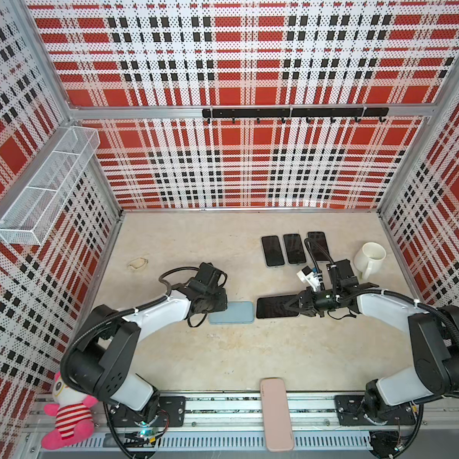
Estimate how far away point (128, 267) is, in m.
1.031
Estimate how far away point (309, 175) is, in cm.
116.3
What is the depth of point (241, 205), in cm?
128.2
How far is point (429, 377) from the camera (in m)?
0.466
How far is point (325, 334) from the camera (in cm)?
89.7
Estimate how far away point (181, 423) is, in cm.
72.9
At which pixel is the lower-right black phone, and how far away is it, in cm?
(295, 254), 106.7 cm
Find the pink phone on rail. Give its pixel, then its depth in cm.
(278, 425), 71.1 cm
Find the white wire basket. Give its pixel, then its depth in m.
(31, 213), 0.708 m
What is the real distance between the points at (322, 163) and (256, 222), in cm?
35.9
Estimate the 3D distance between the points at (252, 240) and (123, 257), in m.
0.508
